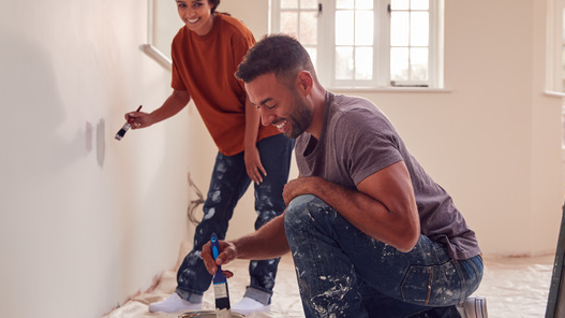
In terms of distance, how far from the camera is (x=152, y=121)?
2.50 m

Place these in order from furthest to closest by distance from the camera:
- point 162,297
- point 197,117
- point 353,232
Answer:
point 197,117 → point 162,297 → point 353,232

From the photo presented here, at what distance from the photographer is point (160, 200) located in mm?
3416

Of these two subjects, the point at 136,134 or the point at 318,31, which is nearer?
the point at 136,134

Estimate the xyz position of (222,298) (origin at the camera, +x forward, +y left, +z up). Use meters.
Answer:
(1.43, 0.13, -0.29)

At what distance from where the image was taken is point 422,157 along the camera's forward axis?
4.81 meters

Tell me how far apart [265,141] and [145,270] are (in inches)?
36.1

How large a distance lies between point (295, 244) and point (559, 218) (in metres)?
4.05

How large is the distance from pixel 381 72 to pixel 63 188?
11.1 ft

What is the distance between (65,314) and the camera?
77.7 inches

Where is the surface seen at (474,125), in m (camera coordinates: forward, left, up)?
(4.83, -1.34, 0.24)

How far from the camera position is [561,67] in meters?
5.38

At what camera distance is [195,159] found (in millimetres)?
4605

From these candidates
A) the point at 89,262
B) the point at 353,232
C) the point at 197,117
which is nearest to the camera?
the point at 353,232

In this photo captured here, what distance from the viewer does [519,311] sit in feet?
9.22

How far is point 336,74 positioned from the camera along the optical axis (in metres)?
4.99

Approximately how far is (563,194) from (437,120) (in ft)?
3.66

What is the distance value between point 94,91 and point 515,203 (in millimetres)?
3412

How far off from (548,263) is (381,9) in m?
2.09

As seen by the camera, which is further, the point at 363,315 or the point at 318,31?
the point at 318,31

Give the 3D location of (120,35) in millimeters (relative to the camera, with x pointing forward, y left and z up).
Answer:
(2651, 622, 471)

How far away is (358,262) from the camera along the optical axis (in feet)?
5.11

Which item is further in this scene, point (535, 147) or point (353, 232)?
point (535, 147)
